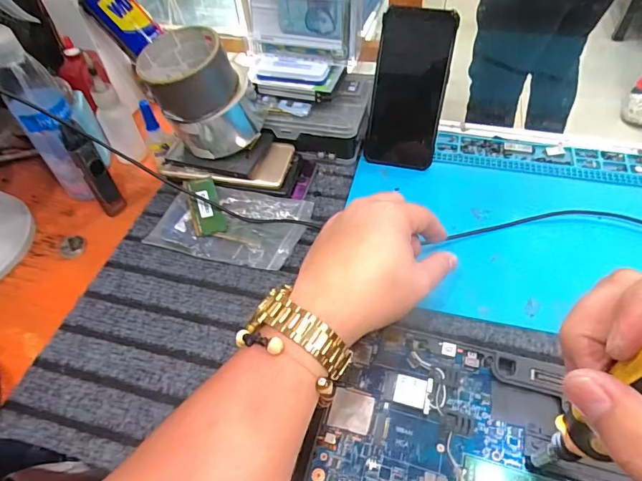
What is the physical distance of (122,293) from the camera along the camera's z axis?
407 millimetres

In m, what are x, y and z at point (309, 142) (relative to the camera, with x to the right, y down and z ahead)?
(-0.013, -0.112, 0.495)

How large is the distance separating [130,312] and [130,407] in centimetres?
8.9

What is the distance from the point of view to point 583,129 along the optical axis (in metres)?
1.918

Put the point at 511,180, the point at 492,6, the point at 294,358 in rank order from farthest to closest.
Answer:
the point at 492,6 > the point at 511,180 > the point at 294,358

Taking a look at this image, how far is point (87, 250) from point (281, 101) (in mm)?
263

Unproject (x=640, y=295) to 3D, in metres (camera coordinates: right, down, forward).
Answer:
(0.118, 0.020, 0.160)

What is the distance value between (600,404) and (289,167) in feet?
1.242

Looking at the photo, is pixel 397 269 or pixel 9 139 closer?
pixel 397 269

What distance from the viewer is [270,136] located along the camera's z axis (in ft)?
1.609

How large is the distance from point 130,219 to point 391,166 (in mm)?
302

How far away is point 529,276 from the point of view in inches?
15.47

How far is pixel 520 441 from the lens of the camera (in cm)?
29.6

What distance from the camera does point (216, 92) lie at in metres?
0.416

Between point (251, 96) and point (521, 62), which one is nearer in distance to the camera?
point (251, 96)

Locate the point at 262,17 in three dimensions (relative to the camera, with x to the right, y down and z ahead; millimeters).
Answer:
(-63, -242, 468)

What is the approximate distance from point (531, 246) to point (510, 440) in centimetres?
19.0

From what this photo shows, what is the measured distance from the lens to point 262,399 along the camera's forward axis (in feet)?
0.829

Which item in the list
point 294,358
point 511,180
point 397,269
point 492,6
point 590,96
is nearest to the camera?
point 294,358

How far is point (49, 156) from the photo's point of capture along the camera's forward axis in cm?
45.3

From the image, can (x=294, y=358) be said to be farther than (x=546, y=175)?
No

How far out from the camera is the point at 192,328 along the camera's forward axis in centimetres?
37.8

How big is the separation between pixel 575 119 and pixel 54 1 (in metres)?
2.159
